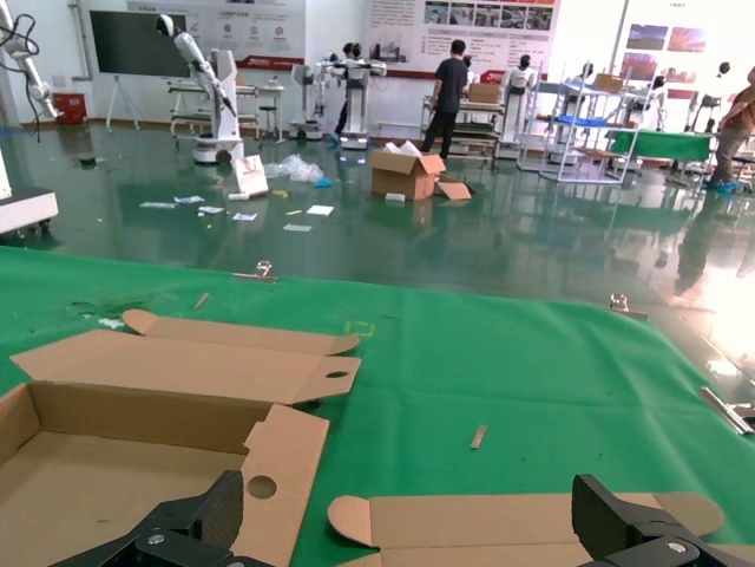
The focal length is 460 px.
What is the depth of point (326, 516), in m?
0.357
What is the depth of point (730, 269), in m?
3.046
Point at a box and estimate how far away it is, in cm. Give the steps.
Pixel: (402, 174)
Endpoints: (373, 172), (434, 178)
Size in the image = √((434 - 373)² + (178 - 172)²) = 61 px
Physical size ≈ 55.5 cm
Depth = focal length × physical size / size in the image = 460 × 55.5 / 61 = 418.5 cm
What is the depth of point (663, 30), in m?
5.012
